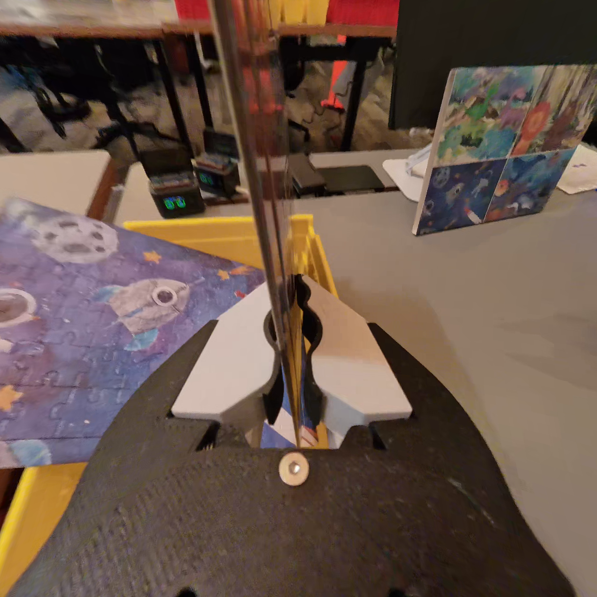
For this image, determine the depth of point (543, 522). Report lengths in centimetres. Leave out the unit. 22.6
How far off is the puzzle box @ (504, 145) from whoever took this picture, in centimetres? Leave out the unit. 39.7
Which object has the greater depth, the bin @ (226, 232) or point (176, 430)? bin @ (226, 232)
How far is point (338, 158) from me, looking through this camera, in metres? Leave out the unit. 0.601
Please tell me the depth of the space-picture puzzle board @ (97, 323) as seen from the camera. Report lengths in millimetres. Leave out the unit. 203
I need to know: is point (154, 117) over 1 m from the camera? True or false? True
